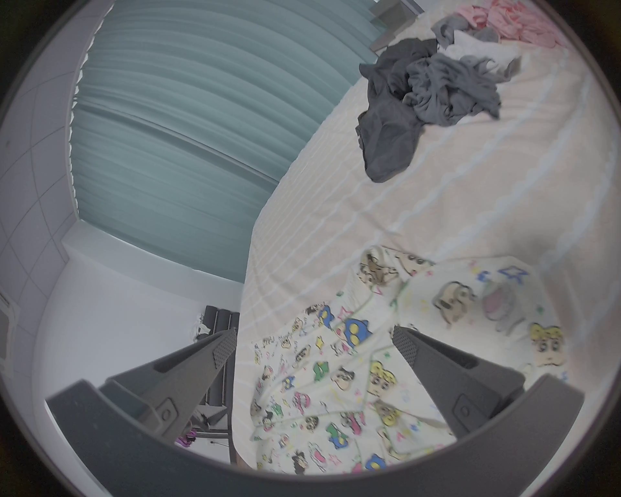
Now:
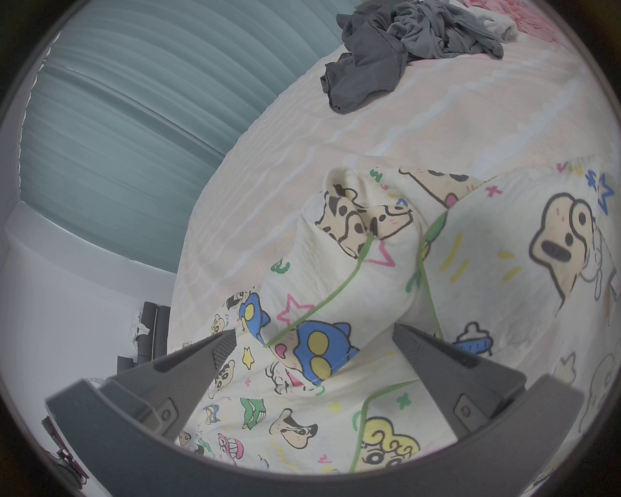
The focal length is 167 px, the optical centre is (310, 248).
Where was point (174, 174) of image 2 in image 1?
[233, 197]
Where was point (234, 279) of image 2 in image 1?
[308, 296]
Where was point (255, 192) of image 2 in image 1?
[316, 234]
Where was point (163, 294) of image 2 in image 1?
[225, 300]
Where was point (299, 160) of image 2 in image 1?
[347, 219]
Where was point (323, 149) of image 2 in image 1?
[362, 215]
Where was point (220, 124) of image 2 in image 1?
[269, 153]
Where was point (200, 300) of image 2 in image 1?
[278, 308]
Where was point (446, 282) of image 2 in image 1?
[403, 309]
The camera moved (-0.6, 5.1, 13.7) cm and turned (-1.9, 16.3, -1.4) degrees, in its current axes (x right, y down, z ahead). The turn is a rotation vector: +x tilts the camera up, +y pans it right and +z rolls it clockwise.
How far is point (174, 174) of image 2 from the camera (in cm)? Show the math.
Match in image 1: (233, 197)
Lens distortion: too large to triangulate
Depth by eye ≈ 102.9 cm
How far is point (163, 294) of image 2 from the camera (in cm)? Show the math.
Match in image 1: (225, 300)
Lens distortion: too large to triangulate
Depth by eye ≈ 152.3 cm
